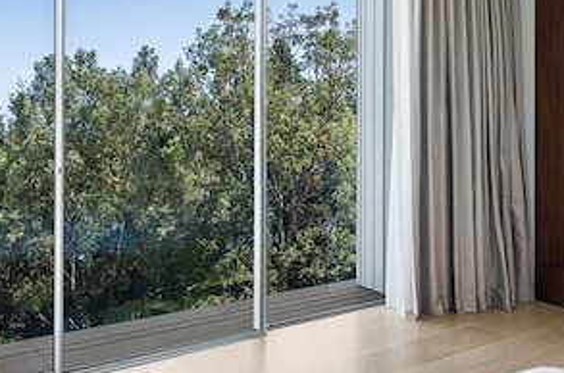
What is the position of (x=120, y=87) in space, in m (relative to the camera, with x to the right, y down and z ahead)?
(-0.98, -0.60, 3.77)

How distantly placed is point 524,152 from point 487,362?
1.95 metres

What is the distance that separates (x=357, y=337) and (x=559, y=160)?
6.81 feet

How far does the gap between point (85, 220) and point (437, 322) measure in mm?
2441

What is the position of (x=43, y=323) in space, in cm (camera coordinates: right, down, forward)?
(-145, 83, 384)

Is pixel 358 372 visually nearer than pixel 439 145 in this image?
Yes

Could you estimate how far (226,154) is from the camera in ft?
13.7

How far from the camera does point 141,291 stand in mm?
3965

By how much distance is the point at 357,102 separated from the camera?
493cm

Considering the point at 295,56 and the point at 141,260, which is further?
the point at 295,56

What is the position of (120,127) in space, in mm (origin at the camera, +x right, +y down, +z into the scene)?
(-978, -359, 3775)

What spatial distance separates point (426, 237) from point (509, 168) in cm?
89

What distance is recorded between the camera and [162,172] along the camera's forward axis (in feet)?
13.0

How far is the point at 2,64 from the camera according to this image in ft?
12.3

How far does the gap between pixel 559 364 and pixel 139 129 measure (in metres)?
2.76

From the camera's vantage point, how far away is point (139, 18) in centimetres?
385

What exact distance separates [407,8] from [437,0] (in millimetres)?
223

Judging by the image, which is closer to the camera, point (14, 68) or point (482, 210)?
point (14, 68)

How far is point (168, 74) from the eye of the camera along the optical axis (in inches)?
156

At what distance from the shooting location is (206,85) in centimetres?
411

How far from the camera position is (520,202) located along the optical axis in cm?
482
